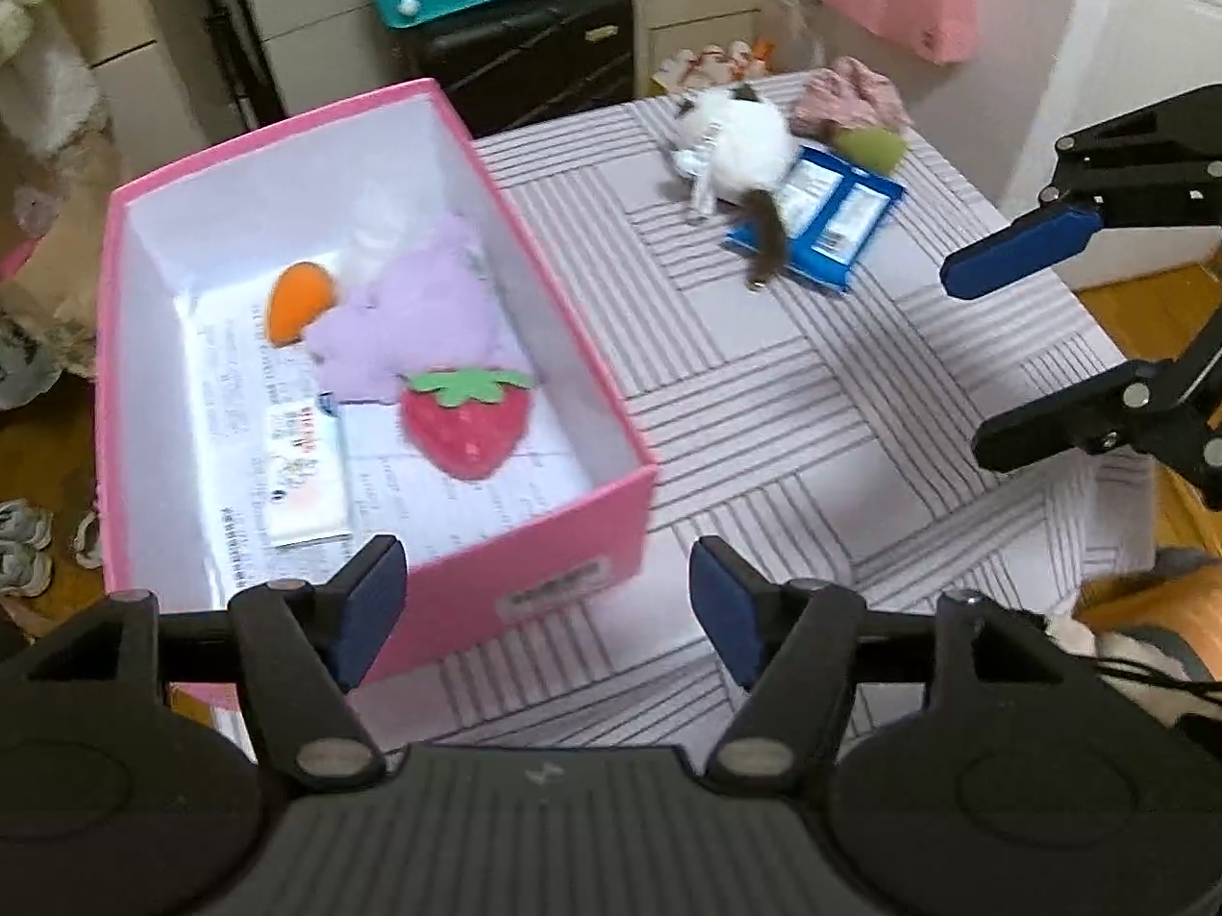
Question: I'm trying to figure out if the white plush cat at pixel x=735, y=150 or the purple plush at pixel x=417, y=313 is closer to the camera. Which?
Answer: the purple plush

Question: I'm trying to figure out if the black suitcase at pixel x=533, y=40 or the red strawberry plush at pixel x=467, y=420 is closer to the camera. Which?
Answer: the red strawberry plush

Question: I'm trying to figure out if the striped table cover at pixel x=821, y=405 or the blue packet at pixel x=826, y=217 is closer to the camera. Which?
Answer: the striped table cover

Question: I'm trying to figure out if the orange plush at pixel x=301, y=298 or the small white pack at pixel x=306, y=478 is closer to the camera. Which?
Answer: the small white pack

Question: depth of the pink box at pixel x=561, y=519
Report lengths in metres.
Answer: roughly 0.233 m

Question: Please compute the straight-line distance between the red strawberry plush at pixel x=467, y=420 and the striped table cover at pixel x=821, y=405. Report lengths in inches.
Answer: roughly 7.6 in

